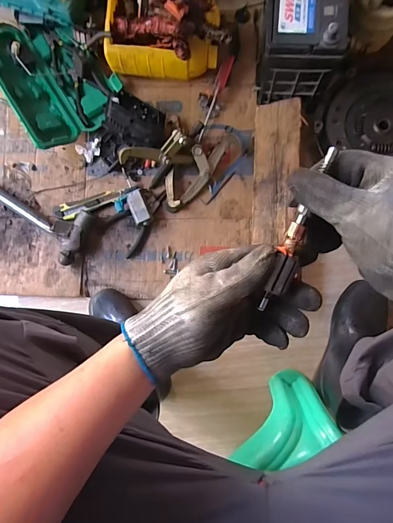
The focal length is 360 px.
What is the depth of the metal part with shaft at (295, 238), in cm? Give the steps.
Opposite edges: (328, 149), (277, 296)
Actual span ≈ 12.2 cm
Span in pixels = √((328 - 277)² + (296 - 149)²) = 156 px
Distance from the camera = focal length × actual span / span in pixels = 360 × 12.2 / 156 = 28.2 cm
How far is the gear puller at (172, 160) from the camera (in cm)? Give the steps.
Opposite edges: (230, 138), (166, 207)
Actual span ≈ 18.5 cm
Span in pixels = √((230 - 166)² + (207 - 138)²) = 94 px
Distance from the camera = focal length × actual span / span in pixels = 360 × 18.5 / 94 = 70.9 cm
